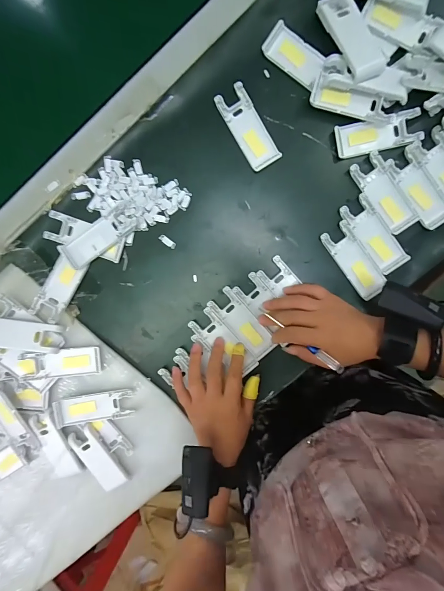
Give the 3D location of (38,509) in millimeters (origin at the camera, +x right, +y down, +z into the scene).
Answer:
(-282, 328, 469)

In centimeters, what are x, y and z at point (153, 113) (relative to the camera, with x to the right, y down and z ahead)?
(-8.9, -23.8, 40.1)

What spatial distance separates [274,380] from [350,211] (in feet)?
0.828

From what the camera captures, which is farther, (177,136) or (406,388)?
(406,388)

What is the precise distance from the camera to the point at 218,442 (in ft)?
1.274

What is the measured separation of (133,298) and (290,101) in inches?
13.28

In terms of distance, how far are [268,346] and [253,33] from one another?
0.396 metres

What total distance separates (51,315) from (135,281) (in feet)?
0.400

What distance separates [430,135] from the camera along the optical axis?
388mm

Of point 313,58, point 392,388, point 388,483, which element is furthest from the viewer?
point 392,388

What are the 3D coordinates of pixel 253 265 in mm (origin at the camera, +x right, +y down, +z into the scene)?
(43, -41, 419)

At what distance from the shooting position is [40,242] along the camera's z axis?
41.7 cm

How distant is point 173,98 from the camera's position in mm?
397

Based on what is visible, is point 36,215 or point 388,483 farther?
point 36,215

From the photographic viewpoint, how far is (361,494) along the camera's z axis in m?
0.243

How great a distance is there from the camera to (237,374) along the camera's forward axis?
0.401 meters

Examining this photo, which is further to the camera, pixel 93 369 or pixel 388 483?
pixel 93 369

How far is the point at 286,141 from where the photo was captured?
1.312 feet

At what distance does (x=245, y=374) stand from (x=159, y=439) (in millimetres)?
161

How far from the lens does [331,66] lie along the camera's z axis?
1.233 feet

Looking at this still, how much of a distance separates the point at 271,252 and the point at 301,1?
0.303 m

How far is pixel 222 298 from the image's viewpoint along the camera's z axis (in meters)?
0.426

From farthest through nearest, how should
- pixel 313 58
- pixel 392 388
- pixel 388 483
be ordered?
pixel 392 388 → pixel 313 58 → pixel 388 483
